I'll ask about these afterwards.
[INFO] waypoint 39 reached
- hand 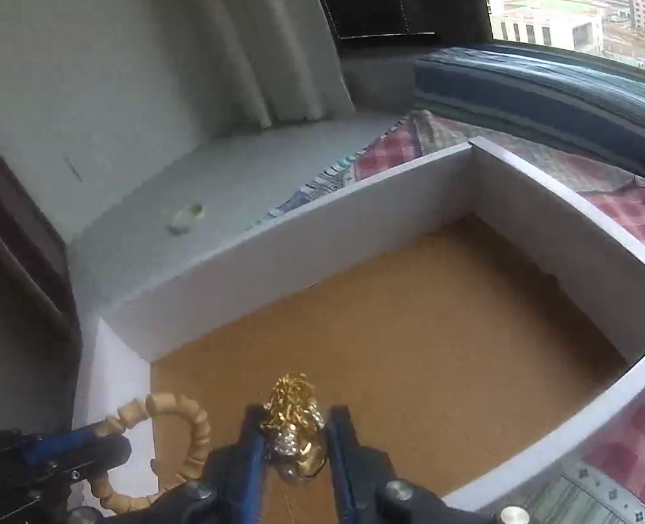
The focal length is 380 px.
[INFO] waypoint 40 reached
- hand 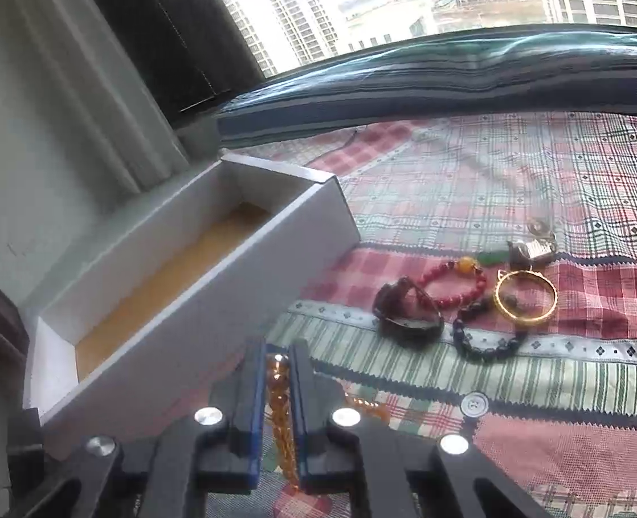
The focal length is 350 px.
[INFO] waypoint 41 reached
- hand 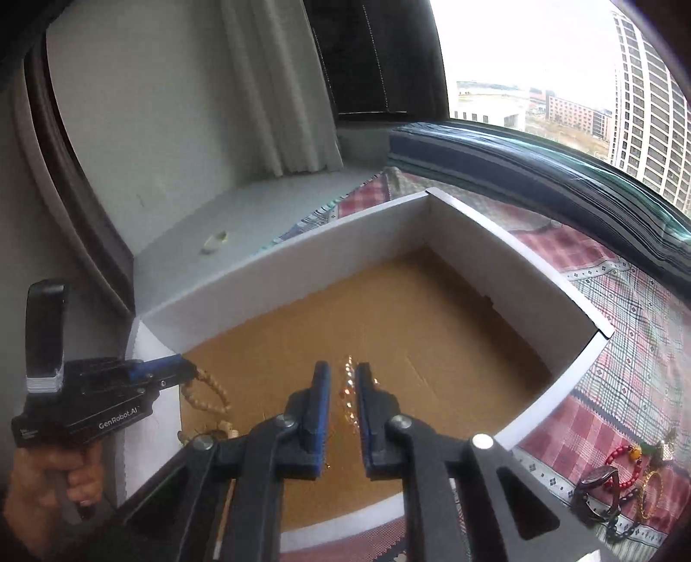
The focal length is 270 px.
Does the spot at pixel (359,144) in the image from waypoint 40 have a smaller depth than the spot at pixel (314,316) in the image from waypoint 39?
No

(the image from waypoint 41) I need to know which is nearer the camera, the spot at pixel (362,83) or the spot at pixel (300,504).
spot at pixel (300,504)

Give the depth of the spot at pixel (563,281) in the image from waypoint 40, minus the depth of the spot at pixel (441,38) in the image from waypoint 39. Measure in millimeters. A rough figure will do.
-443

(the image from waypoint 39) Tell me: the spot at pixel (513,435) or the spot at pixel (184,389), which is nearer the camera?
spot at pixel (513,435)

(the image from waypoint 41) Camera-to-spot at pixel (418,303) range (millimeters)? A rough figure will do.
340

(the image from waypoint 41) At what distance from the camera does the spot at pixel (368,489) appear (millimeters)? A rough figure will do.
203

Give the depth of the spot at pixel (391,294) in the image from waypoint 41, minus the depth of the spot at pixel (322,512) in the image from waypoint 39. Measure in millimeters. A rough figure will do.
116

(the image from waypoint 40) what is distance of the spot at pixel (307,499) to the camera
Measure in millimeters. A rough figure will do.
238

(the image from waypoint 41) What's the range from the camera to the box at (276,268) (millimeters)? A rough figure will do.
340

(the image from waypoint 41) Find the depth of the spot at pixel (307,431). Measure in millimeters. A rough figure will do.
75

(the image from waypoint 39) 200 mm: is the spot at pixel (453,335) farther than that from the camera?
Yes

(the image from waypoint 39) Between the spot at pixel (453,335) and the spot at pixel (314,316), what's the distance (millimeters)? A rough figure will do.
147

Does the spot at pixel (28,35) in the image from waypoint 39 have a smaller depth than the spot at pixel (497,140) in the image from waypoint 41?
No

